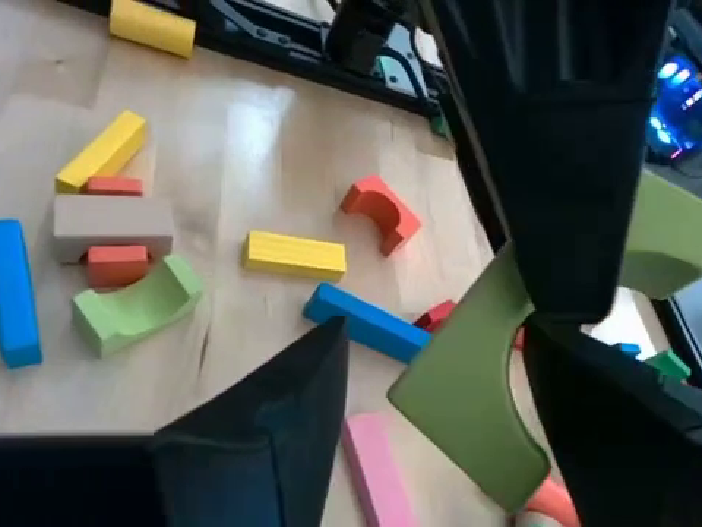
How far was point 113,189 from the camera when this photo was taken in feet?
0.976

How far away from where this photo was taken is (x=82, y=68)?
0.371m

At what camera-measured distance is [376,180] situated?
39.7 cm

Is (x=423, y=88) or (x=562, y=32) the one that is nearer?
(x=562, y=32)

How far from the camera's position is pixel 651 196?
0.091 meters

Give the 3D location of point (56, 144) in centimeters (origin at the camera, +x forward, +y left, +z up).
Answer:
(33.0, 19.6, 8.0)

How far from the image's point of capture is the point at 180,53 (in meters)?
0.414

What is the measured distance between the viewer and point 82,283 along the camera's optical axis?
290 millimetres

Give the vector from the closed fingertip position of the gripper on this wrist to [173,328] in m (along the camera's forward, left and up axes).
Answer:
(0.189, 0.126, -0.021)

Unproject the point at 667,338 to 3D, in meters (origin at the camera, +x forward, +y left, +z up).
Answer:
(0.497, -0.349, -0.083)

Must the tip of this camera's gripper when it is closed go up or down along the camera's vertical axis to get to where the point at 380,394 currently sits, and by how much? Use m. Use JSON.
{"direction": "down", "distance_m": 0.072}

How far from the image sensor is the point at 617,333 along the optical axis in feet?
1.534

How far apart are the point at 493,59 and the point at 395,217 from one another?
1.027 ft

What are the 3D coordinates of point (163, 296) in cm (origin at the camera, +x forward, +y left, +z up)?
(28.9, 11.0, -1.9)

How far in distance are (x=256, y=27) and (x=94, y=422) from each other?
368mm

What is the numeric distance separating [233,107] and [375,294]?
0.663ft

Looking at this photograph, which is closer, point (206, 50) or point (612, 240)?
point (612, 240)

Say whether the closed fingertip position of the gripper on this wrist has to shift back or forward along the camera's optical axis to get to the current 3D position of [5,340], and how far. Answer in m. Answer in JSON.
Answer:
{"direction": "forward", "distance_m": 0.130}

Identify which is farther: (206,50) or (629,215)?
(206,50)

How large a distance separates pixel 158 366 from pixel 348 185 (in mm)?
219

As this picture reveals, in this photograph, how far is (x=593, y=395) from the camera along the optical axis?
7.4 centimetres

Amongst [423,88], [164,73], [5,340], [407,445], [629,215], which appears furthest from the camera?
[423,88]

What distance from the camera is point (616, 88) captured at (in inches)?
2.82

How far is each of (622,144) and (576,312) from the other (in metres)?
0.028

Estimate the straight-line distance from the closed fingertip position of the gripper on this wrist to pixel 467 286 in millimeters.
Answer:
321

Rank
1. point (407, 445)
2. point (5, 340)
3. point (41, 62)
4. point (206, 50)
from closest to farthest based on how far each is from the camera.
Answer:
point (5, 340)
point (407, 445)
point (41, 62)
point (206, 50)

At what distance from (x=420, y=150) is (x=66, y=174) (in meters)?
0.318
